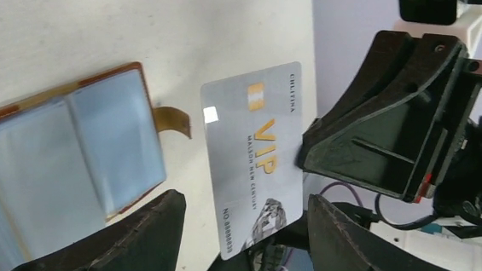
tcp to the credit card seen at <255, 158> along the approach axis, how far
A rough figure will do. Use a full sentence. Along where the gripper points, the separation between its tips and the credit card seen at <255, 158> is 2cm.
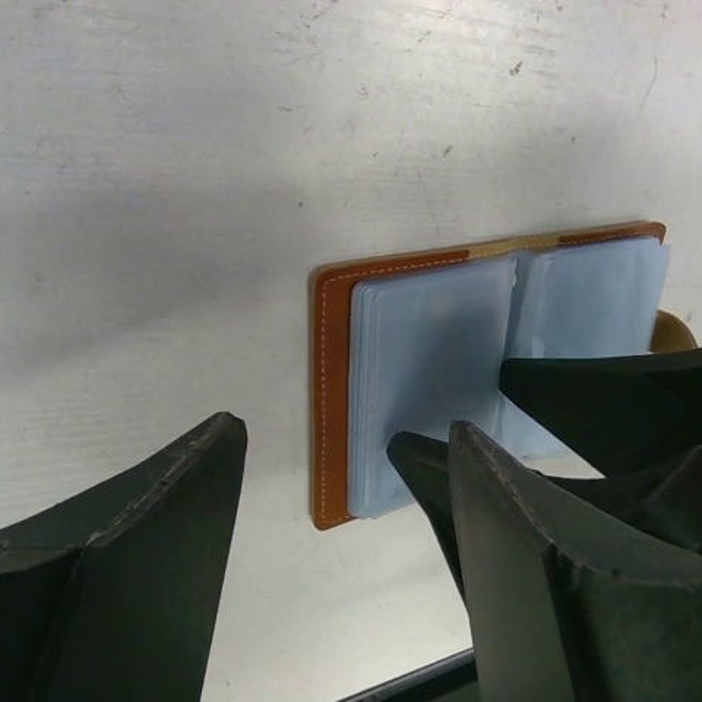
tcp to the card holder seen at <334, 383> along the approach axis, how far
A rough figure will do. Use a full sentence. Along where the gripper points, the separation between its tips and the card holder seen at <334, 383> is 5cm.
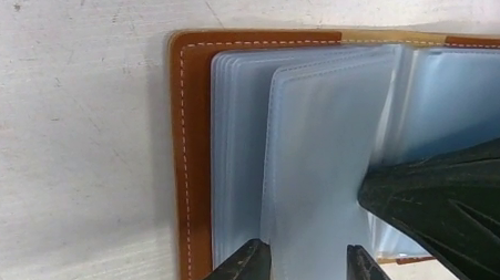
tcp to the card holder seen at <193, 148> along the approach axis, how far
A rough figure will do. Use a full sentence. Along where the gripper points, the separation between its tips and the card holder seen at <193, 148> is 3cm.
